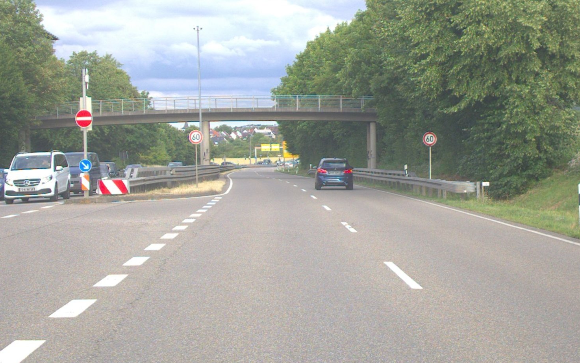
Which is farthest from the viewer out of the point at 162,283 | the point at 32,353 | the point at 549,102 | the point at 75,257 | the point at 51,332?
the point at 549,102

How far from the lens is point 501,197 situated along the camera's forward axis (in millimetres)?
44357

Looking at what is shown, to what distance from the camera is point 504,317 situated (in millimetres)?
12854

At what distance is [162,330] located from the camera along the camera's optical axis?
11.8 meters

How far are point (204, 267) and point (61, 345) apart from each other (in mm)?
7951

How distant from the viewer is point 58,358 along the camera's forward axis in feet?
33.3

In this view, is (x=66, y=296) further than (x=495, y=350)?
Yes

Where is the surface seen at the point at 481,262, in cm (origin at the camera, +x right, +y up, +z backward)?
(279, -117, -1971)

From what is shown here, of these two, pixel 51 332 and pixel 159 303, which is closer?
pixel 51 332

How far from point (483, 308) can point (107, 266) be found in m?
6.75

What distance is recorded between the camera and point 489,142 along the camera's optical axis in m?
56.6

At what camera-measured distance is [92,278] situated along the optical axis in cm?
1676

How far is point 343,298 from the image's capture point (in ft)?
48.1

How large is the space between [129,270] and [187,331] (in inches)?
251

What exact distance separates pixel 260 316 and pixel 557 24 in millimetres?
38918

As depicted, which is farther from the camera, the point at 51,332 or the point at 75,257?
the point at 75,257

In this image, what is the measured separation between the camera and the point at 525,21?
4918cm

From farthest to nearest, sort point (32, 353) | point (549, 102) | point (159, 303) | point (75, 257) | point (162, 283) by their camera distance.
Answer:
point (549, 102)
point (75, 257)
point (162, 283)
point (159, 303)
point (32, 353)

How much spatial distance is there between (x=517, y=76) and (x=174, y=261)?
32029 mm

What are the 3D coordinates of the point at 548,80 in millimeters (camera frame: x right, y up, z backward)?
(9462, 3654, -49396)

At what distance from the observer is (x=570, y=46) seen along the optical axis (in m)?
49.1

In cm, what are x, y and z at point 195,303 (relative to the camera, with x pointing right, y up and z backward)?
(-98, -125, -1395)

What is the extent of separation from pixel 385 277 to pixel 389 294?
2173 mm
